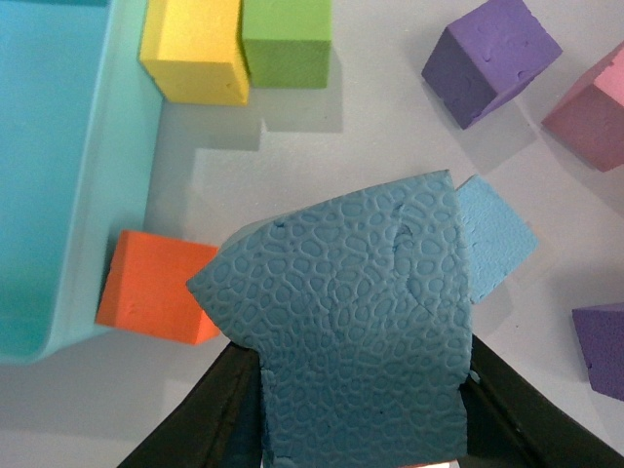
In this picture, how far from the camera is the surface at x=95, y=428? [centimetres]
Close to 27.3 centimetres.
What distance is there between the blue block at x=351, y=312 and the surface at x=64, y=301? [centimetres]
roughly 16.9 centimetres
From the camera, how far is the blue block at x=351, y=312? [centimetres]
Its depth is about 8.0 centimetres.
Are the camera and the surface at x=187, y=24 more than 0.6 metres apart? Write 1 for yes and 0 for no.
0
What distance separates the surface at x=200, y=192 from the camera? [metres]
The surface at x=200, y=192 sits about 0.302 metres away.
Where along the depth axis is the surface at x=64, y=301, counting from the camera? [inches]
Its depth is about 7.4 inches.
